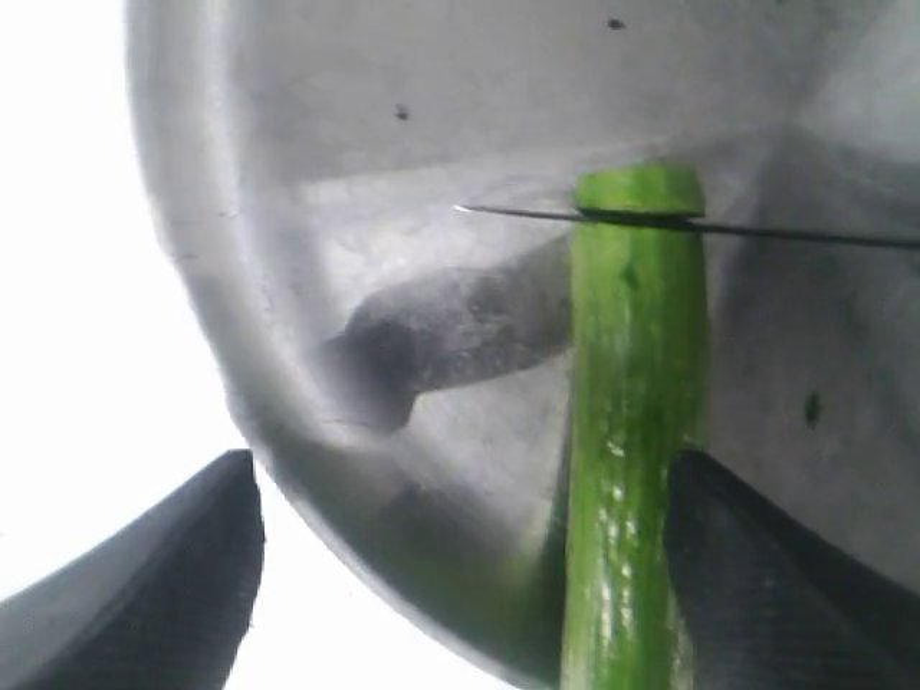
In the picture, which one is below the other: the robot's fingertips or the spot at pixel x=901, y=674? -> The spot at pixel x=901, y=674.
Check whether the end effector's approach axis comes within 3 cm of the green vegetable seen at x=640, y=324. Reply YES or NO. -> NO.
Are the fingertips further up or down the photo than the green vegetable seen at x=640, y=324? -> Down.
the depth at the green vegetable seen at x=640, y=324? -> 12.0 cm.
